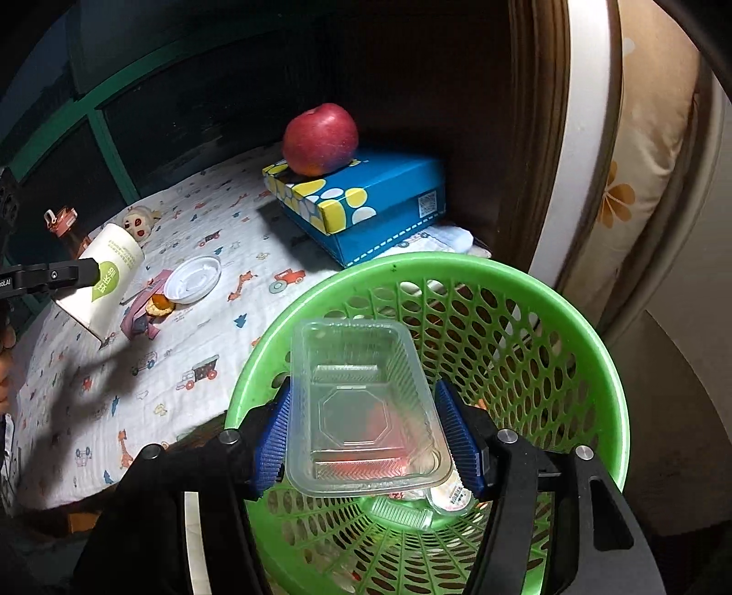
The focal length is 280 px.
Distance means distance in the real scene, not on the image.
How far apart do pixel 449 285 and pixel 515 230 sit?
0.128 m

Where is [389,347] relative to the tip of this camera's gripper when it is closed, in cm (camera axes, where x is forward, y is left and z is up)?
(2.9, -1.3, 1.6)

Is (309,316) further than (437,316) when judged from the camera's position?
No

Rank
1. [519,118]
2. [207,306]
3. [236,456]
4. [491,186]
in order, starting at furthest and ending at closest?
[207,306]
[491,186]
[519,118]
[236,456]

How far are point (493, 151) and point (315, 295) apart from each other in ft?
0.710

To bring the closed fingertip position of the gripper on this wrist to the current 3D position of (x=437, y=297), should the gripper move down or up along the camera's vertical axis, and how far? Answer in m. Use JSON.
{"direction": "up", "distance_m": 0.049}

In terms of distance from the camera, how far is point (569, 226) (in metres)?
0.429

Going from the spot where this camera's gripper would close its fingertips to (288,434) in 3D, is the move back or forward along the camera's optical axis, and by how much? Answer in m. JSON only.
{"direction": "back", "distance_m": 0.028}

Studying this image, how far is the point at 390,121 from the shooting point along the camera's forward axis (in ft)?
1.052

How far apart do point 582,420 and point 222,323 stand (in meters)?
0.355

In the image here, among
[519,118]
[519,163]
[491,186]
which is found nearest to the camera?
[519,118]

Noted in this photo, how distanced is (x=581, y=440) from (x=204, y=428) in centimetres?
31.5

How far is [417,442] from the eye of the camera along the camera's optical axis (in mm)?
111

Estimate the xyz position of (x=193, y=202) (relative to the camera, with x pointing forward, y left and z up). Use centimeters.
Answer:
(57.3, 43.0, 27.2)

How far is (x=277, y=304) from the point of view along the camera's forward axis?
0.287 metres

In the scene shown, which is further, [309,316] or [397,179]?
[397,179]

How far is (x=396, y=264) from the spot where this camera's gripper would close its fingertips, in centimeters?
12.2

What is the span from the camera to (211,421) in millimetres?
214

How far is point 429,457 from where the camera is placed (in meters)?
0.100

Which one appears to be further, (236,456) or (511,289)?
(511,289)

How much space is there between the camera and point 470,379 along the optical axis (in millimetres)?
306

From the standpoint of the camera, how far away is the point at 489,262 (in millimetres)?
211

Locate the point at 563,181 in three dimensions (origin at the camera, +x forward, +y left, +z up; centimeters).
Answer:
(30.7, -29.2, 19.1)

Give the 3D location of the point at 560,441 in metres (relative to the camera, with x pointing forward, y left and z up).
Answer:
(0.171, -0.160, -0.107)

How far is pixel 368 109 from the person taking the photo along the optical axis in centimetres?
34.4

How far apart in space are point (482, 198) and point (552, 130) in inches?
4.48

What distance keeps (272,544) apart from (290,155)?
0.338 meters
